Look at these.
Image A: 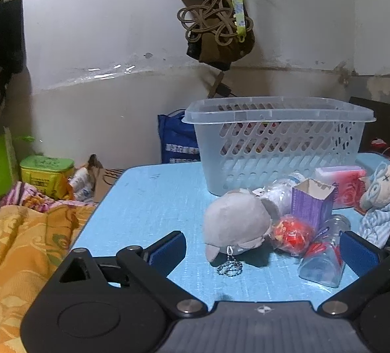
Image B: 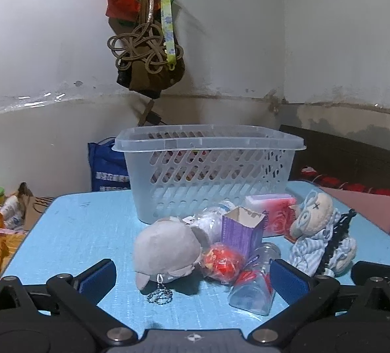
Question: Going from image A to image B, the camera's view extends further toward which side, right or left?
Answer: Right.

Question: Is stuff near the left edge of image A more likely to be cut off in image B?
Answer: Yes.

